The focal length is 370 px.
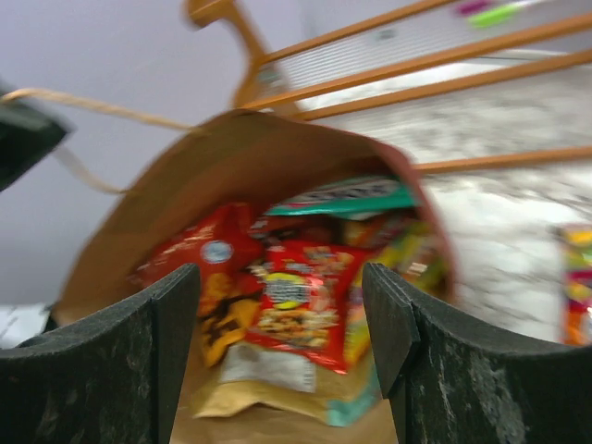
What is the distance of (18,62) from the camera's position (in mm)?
603

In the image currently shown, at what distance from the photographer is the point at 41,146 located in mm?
222

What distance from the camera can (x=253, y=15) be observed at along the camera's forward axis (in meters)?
0.81

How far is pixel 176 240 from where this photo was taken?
381mm

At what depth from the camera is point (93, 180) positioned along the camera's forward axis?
2.417ft

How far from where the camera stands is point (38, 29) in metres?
0.60

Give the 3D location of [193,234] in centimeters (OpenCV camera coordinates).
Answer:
(-10.8, 1.1, 37.8)

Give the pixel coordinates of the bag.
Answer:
[157,213]

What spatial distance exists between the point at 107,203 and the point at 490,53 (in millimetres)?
735

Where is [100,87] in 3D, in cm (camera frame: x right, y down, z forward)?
(-37.5, -25.9, 68.4)

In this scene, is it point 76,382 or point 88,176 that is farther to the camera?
point 88,176

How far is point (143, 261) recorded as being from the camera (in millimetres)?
388

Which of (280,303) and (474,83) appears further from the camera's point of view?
(474,83)

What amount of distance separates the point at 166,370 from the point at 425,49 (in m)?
0.45

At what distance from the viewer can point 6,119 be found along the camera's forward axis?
21.1cm

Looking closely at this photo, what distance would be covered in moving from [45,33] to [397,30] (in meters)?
0.58

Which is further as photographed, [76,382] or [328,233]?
[328,233]

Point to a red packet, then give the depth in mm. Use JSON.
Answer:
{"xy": [298, 301], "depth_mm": 357}

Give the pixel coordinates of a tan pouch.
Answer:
[277,393]

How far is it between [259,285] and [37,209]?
569 mm
